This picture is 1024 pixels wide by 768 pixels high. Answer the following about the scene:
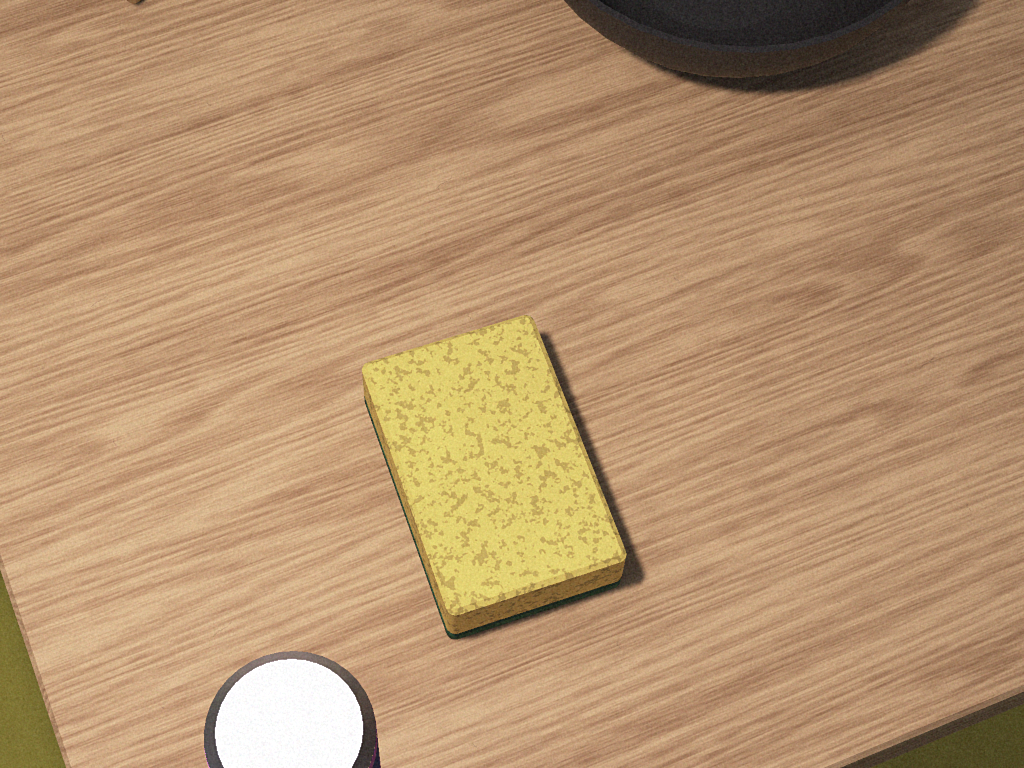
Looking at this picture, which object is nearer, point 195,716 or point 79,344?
point 195,716

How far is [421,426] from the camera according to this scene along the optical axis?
0.796 m

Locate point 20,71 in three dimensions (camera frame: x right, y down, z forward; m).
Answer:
(-0.210, -0.134, 0.895)

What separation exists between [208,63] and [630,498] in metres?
0.267

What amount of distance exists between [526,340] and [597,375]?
0.142 feet

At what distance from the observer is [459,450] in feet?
2.600

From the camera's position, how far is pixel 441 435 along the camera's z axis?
79.5cm

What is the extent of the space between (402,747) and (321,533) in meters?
0.091

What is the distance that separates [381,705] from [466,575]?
6.0cm

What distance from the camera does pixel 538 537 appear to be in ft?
2.554

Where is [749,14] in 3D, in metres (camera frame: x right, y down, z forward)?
(0.104, -0.161, 0.914)

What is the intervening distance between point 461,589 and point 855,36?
0.276 metres

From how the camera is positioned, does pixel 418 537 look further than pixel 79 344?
No

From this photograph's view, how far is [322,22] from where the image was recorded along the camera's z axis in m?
0.910

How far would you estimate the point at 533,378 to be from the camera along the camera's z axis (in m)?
0.806

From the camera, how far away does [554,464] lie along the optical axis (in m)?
0.791

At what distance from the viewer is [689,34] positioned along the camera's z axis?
0.907 m

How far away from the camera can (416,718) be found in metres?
0.780

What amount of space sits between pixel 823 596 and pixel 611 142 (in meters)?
0.217

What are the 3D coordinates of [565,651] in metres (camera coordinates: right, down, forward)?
(0.020, 0.101, 0.793)
